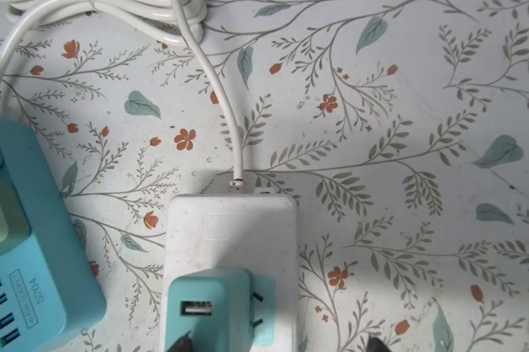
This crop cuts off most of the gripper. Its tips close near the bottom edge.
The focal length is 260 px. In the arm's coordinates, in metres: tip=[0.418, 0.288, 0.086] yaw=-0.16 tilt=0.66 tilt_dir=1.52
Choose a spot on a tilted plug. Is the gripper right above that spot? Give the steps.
Tilted plug: at (219, 314)
Going straight down, the gripper lands at: (284, 320)
Gap right in the image ≈ -0.022 m
Gap up in the image ≈ 0.012 m
Image right, in the arm's axes = (cos(yaw), sin(yaw)) = (cos(-0.16), sin(-0.16)) = (0.987, -0.159)
Image up, in the arm's axes = (-sin(yaw), cos(yaw)) = (0.159, 0.987)
Move = gap right × image right + gap up × image up = -0.022 × (0.987, -0.159) + 0.012 × (0.159, 0.987) = (-0.020, 0.015) m
Target = tip + move = (0.418, 0.288) + (-0.020, 0.015) = (0.398, 0.303) m
Length of the move = √((-0.020)² + 0.015²) = 0.025 m
Lined up (within 0.02 m)? 0.025 ≥ 0.02, so no
